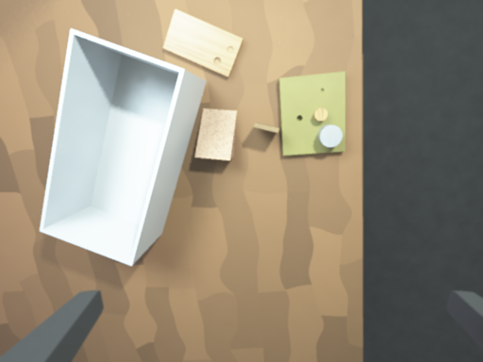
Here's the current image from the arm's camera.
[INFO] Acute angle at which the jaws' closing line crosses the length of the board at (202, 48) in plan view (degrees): 23 degrees
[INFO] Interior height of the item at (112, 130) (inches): 4.2 inches
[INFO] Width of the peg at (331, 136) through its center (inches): 1.3 inches
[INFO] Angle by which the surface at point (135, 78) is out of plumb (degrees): 90 degrees
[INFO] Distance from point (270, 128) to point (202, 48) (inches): 6.5 inches
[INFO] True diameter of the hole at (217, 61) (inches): 0.5 inches
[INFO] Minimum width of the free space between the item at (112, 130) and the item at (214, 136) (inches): 0.3 inches
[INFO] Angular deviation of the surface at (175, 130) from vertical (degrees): 0 degrees
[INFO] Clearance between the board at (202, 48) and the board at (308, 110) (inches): 2.9 inches
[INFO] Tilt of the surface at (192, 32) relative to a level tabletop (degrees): 0 degrees
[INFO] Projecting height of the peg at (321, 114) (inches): 0.5 inches
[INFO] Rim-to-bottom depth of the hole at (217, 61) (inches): 0.2 inches
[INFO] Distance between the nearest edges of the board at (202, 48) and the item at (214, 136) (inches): 2.0 inches
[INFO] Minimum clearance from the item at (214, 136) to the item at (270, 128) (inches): 1.3 inches
